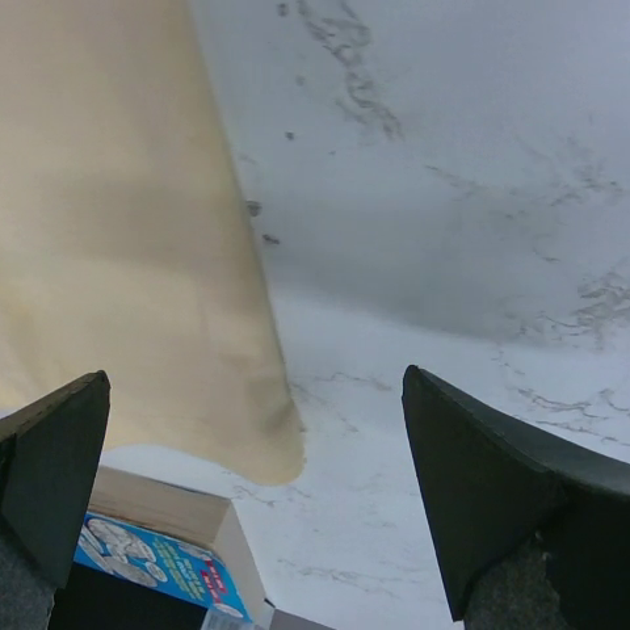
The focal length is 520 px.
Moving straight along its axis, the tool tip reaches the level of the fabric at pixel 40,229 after 7.6 cm.
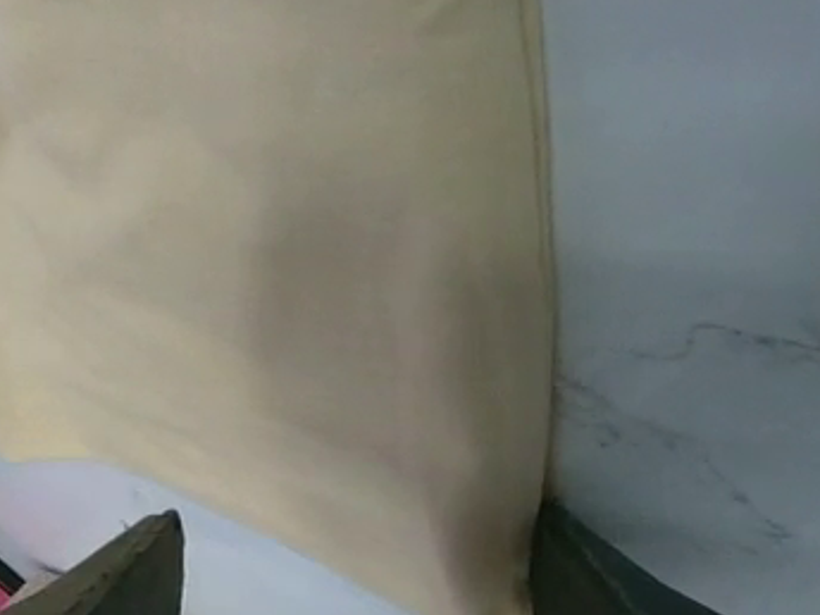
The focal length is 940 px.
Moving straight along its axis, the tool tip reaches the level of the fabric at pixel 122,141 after 4.4 cm.
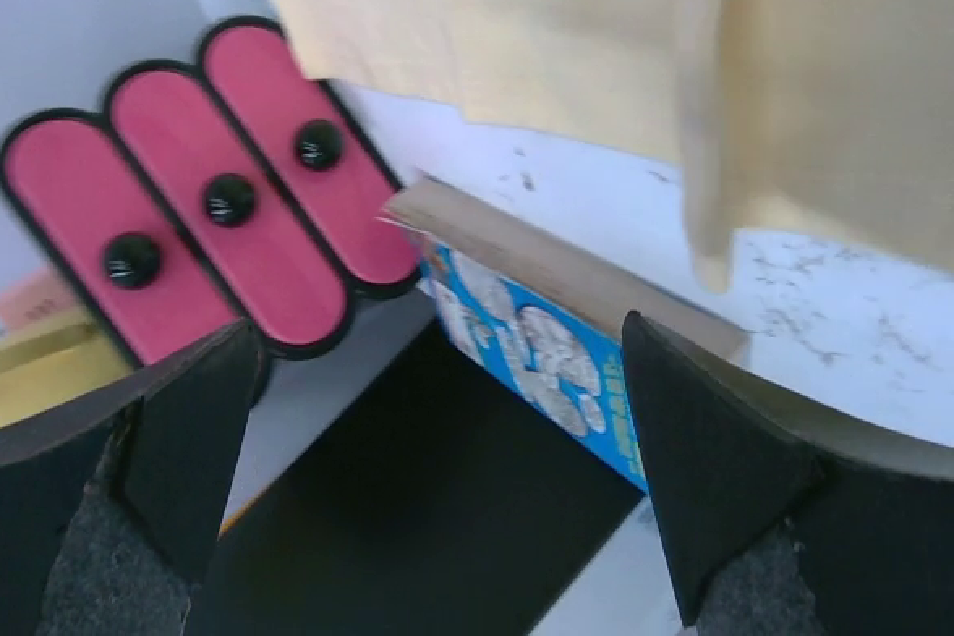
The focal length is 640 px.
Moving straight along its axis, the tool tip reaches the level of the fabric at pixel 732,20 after 6.4 cm.
